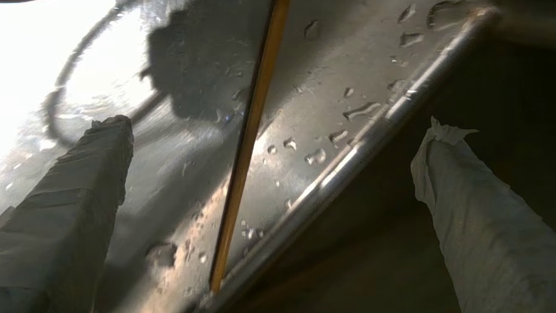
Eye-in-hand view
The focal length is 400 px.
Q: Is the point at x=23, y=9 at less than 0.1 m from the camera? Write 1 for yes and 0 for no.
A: 0
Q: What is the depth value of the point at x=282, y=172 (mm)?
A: 253 mm
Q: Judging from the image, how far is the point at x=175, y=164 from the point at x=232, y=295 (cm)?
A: 10.4 cm
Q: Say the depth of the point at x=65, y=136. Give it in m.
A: 0.209 m
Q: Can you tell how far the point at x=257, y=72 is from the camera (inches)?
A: 8.8 in
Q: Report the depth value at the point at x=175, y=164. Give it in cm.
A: 23.3 cm
